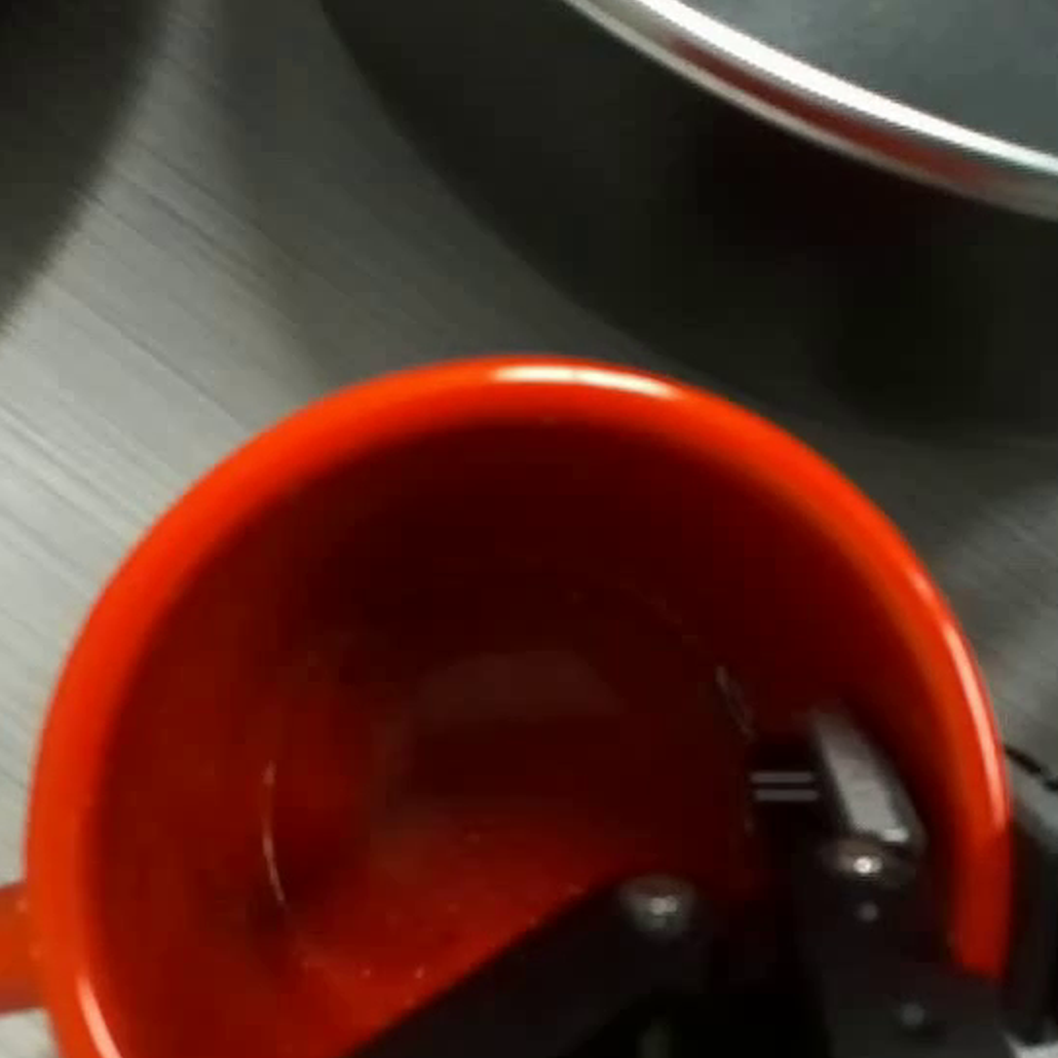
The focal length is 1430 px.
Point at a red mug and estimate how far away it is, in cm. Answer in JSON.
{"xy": [519, 583], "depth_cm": 20.7}
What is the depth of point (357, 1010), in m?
0.202
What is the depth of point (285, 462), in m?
0.143
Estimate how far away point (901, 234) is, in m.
0.148
